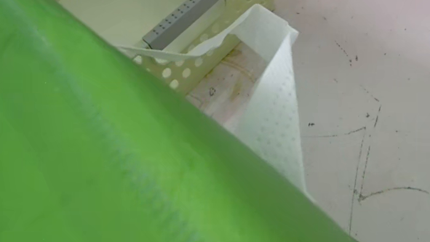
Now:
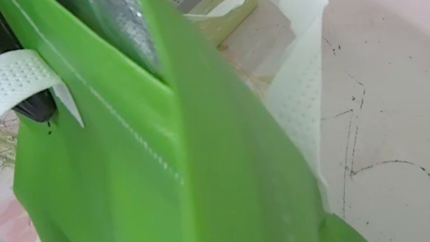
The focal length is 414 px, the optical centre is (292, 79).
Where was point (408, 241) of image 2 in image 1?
out of view
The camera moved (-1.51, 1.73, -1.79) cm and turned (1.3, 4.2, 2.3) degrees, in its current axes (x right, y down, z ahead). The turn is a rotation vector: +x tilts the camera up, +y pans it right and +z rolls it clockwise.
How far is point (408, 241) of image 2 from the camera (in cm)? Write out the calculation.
In image 1: out of view, so can't triangulate
Estimated depth ≈ 28.0 cm
